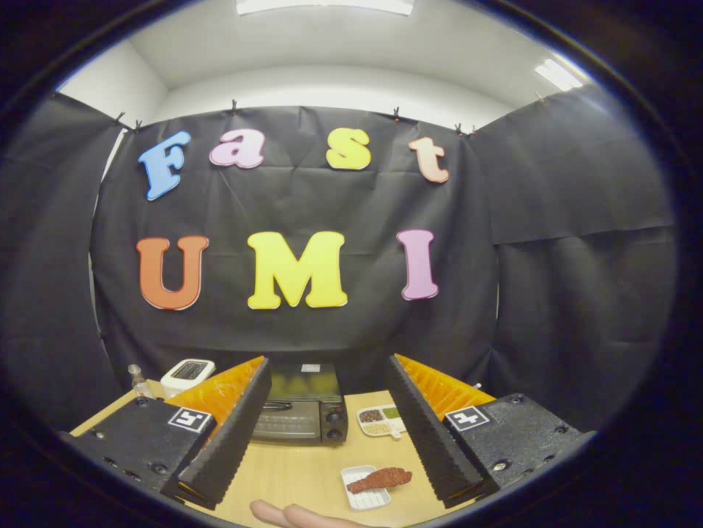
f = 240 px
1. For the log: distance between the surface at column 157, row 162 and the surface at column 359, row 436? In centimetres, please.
That's roughly 139.1 cm.
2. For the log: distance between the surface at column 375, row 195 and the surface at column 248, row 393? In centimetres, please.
That's roughly 92.3 cm.
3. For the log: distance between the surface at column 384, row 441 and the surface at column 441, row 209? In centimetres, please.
That's roughly 98.0 cm.
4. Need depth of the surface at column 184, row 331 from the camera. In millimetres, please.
Its depth is about 659 mm.
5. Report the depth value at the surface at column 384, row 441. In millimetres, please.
Roughly 425 mm from the viewpoint.
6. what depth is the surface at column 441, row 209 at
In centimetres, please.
The surface at column 441, row 209 sits about 94.1 cm away.
